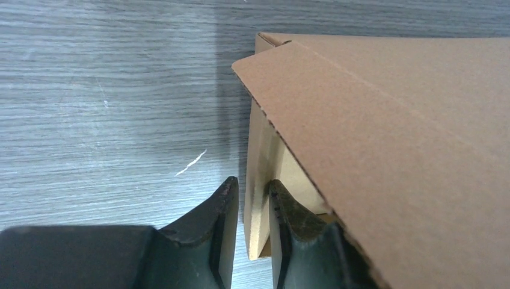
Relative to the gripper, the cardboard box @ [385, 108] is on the right.
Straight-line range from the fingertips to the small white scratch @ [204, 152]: 32 millimetres.
